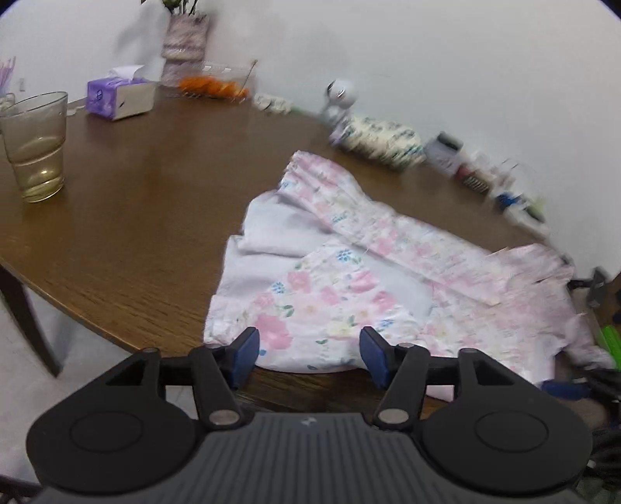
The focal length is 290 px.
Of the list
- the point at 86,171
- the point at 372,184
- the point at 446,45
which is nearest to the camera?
the point at 86,171

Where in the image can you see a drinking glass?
[37, 147]

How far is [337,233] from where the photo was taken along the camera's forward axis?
290 mm

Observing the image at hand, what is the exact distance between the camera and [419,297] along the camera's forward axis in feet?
0.90

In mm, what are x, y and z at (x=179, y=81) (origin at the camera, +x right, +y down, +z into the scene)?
(-368, -505, 637)

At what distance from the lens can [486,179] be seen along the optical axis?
2.310ft

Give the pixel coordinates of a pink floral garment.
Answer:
[349, 271]

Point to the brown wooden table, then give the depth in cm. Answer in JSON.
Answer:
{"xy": [136, 217], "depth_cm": 24.4}

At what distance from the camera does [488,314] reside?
0.944ft

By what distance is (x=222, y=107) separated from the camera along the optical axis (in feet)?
1.95

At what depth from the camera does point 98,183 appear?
0.869 feet

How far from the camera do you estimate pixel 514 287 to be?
1.142 feet

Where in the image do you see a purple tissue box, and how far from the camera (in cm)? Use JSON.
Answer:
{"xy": [117, 97], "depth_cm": 37.9}

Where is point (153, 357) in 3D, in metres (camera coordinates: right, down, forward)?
(-0.055, 0.033, 0.086)

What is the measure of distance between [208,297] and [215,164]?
0.762 ft

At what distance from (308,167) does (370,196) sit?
0.15 metres

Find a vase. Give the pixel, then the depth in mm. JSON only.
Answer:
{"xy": [184, 47], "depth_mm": 613}

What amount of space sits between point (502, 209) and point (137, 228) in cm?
82.9

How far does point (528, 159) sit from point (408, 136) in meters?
0.53

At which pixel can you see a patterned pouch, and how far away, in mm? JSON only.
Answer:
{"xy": [380, 142], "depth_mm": 512}

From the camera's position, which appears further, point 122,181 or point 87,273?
point 122,181

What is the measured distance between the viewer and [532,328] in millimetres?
290

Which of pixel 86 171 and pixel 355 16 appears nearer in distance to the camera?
pixel 86 171
